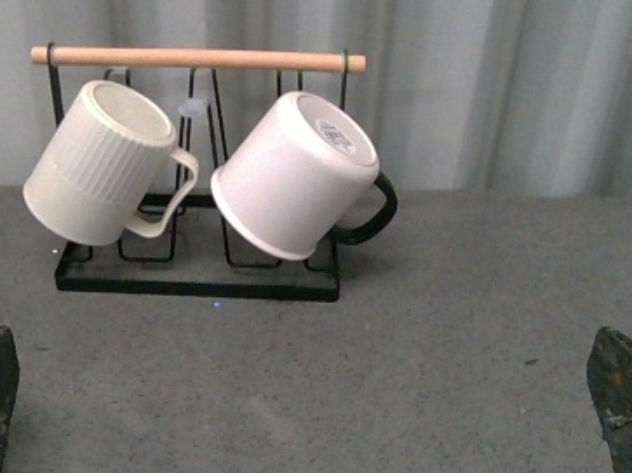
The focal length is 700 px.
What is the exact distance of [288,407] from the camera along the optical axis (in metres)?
0.461

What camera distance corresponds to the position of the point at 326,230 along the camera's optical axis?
1.637ft

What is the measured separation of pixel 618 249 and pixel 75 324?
0.474 meters

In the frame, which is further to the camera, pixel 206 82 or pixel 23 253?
pixel 23 253

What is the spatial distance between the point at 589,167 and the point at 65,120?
1.694 feet

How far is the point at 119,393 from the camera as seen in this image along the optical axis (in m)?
0.456

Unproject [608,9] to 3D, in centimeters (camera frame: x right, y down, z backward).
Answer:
(25.5, -20.0, -62.7)

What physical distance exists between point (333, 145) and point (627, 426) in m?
0.371

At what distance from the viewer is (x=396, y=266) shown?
60.3cm

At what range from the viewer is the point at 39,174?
0.479 m

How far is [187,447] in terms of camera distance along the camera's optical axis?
1.400 ft

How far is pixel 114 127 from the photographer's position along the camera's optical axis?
44.1 centimetres

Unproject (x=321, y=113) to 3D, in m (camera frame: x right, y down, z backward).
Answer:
(0.003, -0.086, -0.485)

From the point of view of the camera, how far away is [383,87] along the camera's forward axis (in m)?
0.690

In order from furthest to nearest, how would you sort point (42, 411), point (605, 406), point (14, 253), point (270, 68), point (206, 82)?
point (14, 253), point (206, 82), point (270, 68), point (42, 411), point (605, 406)

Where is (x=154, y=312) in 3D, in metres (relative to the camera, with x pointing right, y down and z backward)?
(-0.124, 0.058, -0.526)

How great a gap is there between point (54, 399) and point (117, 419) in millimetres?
47

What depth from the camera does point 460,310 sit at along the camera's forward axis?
22.03 inches

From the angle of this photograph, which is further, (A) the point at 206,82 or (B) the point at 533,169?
(B) the point at 533,169

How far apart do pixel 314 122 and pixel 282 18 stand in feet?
0.686

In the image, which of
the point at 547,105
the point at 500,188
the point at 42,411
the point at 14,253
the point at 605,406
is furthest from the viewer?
the point at 500,188

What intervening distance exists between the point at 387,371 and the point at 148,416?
16.6cm

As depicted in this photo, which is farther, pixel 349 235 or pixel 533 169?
pixel 533 169
